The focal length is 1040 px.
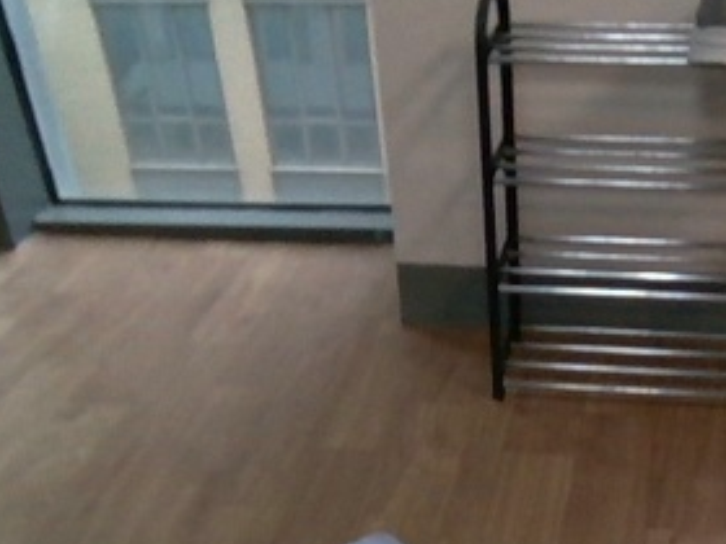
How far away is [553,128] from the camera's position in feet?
5.03

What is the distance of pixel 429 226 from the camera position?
164.6 cm

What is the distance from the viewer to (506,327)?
1644 millimetres

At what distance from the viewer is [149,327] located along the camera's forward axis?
72.20 inches

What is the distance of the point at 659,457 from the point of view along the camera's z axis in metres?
1.31

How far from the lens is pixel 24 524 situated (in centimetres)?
135.6

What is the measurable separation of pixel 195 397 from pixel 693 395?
74.0cm

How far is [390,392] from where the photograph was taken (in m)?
1.55

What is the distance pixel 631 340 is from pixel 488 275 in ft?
0.89

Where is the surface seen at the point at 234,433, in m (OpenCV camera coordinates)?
(-0.177, 0.230, 1.492)

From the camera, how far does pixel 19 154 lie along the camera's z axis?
227.5 centimetres

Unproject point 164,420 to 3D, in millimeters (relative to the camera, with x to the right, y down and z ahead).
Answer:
(-281, 218, 1545)

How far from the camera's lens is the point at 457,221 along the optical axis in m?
1.63

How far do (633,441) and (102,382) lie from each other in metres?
0.82

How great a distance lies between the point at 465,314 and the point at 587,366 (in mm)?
231

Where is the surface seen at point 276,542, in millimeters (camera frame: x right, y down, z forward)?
(-105, 328, 1256)
